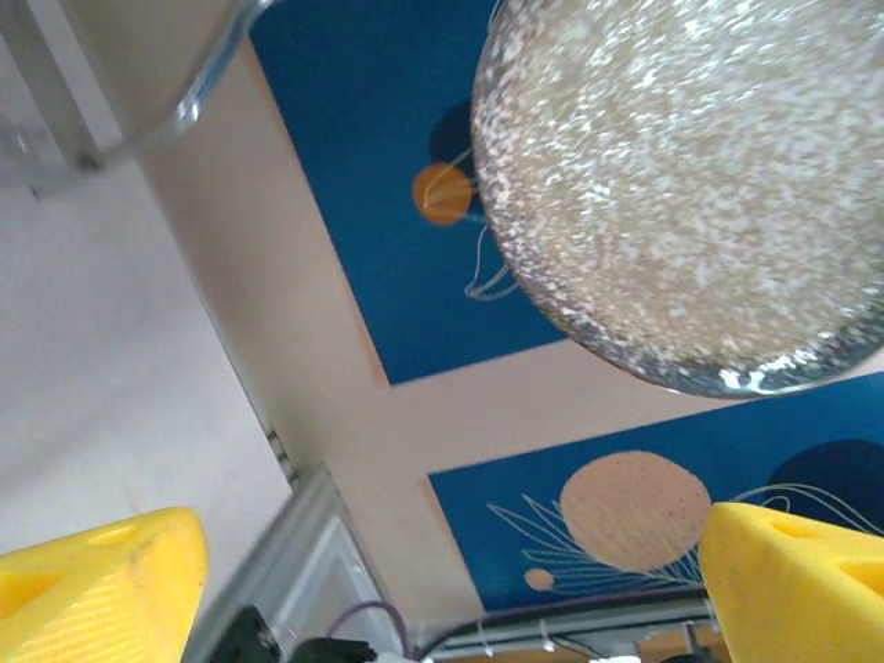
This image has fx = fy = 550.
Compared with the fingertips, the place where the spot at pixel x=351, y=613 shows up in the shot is lower.
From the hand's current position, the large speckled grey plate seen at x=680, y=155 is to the right.
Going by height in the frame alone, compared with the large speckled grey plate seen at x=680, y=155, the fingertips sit lower.
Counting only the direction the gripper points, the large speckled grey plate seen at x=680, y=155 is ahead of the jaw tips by 24.7 centimetres.
